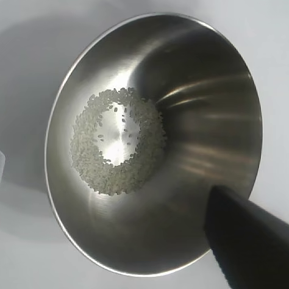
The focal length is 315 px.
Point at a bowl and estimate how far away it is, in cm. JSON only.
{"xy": [158, 239], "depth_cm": 30.7}
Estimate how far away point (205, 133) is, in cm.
32.6
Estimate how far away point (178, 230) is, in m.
0.31
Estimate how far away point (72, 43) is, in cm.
32.2
